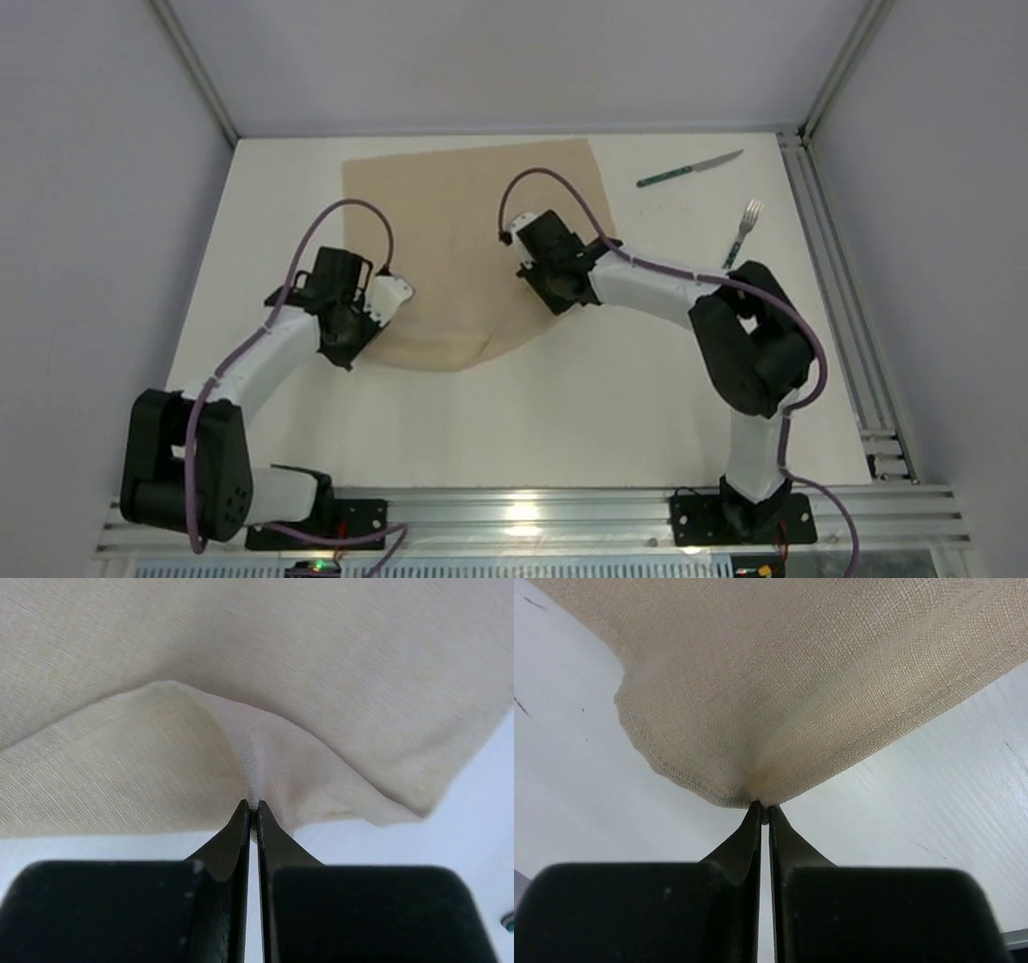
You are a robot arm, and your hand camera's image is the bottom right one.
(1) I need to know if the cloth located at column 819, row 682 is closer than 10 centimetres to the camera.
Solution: No.
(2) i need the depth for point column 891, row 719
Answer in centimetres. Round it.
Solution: Looks like 14 centimetres.
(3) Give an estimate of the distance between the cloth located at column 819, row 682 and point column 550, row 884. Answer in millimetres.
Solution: I get 130 millimetres.
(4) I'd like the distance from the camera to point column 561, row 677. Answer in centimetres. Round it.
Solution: Somewhere near 17 centimetres.
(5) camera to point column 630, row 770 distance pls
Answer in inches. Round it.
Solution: Its depth is about 8 inches.
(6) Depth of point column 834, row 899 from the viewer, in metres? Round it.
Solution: It's 0.03 metres away.
